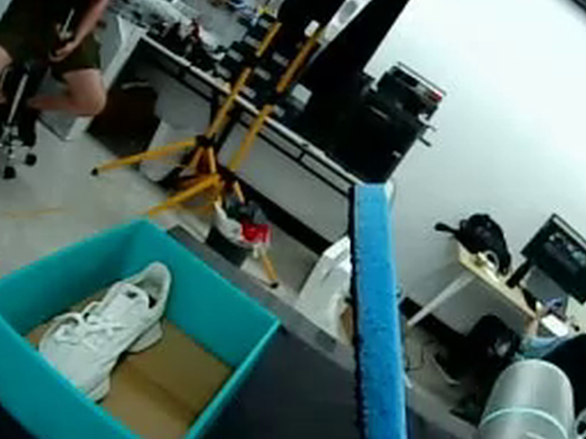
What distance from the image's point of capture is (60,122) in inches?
108.42

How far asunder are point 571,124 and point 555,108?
0.485 ft

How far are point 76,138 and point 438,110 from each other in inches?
90.55

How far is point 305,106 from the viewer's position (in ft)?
7.891

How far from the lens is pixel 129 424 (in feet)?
1.966

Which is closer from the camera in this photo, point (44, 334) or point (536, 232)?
point (44, 334)

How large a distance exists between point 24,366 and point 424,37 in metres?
2.911

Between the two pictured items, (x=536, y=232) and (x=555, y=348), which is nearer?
(x=555, y=348)

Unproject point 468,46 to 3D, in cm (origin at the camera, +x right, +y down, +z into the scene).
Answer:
(104.1, -111.1, 276.1)

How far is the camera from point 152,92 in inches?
128.76

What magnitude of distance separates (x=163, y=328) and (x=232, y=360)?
0.435 ft

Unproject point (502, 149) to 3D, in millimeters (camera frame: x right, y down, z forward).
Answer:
(1293, -464, 2822)

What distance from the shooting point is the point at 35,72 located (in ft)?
7.204

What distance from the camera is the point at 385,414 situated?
7.6cm

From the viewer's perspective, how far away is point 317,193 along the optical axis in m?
3.345

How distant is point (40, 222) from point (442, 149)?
2.339 meters

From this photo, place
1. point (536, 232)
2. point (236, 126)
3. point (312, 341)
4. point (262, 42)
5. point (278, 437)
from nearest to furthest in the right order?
point (278, 437), point (312, 341), point (262, 42), point (536, 232), point (236, 126)

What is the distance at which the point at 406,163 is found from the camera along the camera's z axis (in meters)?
3.012

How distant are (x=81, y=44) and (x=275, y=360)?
6.149 ft

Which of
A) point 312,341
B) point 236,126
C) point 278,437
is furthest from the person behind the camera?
point 236,126

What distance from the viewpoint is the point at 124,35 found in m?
2.646

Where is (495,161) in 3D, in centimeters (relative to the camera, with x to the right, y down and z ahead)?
(125.7, -38.9, 284.7)
